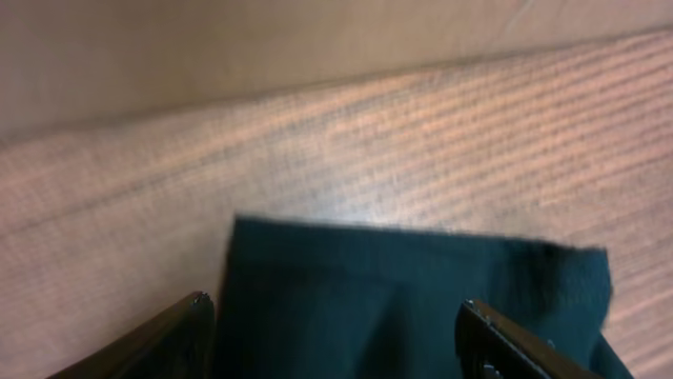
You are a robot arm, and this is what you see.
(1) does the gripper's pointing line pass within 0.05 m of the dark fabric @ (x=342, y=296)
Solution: yes
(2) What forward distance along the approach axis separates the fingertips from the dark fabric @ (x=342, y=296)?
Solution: 0.033 m
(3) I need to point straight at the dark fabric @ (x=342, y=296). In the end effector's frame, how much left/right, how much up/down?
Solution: 0.003 m to the right, then 0.026 m down
